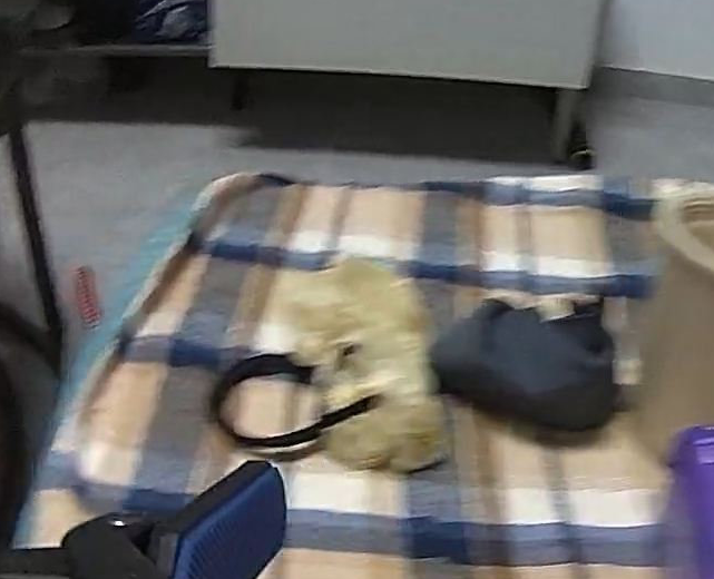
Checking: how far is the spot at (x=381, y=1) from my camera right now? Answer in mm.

about 1188 mm

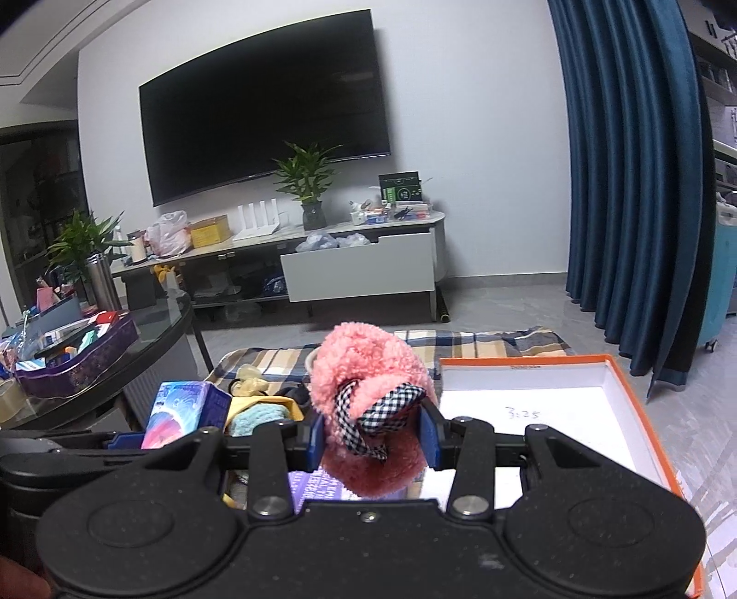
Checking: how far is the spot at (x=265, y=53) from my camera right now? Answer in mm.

about 1249 mm

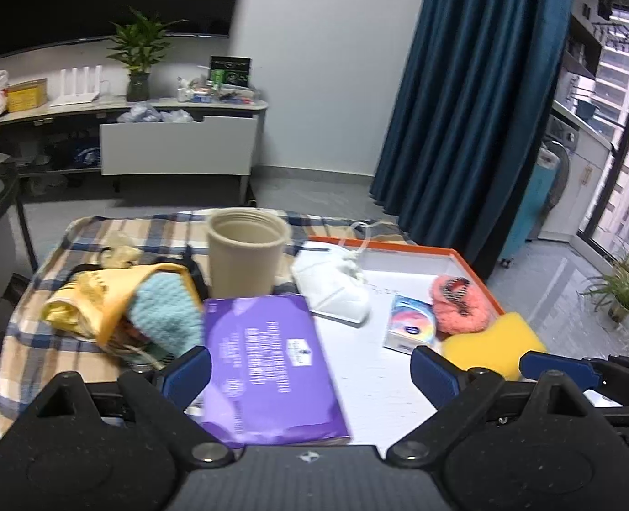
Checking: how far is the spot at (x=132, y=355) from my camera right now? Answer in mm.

about 272 mm

